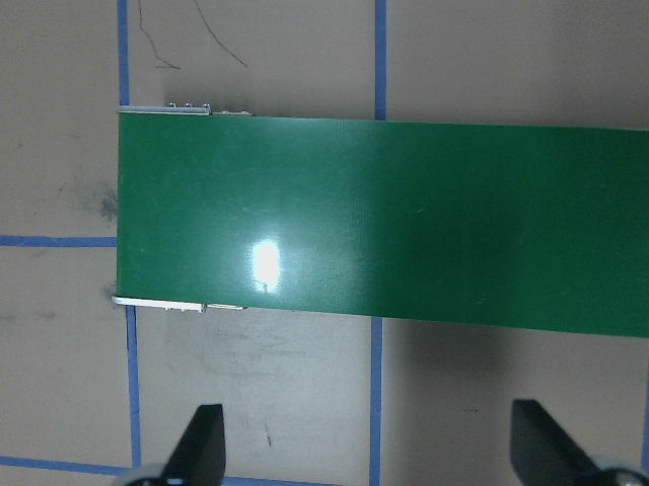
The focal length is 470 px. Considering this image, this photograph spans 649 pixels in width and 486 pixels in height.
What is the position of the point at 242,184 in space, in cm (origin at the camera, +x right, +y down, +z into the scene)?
(-6.9, -4.6, 37.4)

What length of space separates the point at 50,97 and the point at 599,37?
50.8cm

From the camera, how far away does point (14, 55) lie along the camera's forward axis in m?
0.46

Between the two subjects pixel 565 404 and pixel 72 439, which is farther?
pixel 72 439

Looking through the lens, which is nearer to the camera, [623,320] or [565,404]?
[623,320]

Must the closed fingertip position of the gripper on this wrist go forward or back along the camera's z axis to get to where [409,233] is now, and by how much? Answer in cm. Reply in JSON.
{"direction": "forward", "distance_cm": 20.2}

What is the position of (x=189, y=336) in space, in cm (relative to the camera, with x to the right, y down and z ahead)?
(-13.8, 9.4, 46.3)

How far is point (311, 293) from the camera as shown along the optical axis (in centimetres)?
37.3

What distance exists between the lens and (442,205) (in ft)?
1.18

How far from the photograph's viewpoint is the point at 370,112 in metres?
0.42

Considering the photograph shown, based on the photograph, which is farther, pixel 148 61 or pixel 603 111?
pixel 148 61

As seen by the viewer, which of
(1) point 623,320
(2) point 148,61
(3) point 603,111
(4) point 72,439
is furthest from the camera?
(4) point 72,439

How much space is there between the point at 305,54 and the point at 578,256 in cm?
28.6

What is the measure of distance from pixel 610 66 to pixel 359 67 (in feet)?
0.70

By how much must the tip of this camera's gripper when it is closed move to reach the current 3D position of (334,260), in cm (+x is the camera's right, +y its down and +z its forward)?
(-0.8, -4.4, 20.9)

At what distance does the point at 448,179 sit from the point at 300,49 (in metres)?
0.19

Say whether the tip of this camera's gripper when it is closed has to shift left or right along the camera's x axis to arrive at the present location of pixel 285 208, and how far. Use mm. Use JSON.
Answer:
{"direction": "left", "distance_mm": 46}

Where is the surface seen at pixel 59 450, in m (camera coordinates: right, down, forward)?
(-0.283, 0.219, 0.491)

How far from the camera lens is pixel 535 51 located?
1.318 feet

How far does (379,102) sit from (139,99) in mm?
229

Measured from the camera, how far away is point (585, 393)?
419 mm

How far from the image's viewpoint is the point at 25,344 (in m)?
0.49

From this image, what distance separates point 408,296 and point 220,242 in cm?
15.5

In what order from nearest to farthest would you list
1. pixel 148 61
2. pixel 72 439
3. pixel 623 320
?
1. pixel 623 320
2. pixel 148 61
3. pixel 72 439

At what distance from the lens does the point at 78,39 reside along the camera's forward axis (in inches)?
17.78

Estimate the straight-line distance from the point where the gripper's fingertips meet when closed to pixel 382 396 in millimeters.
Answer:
299

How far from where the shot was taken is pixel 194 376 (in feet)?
1.53
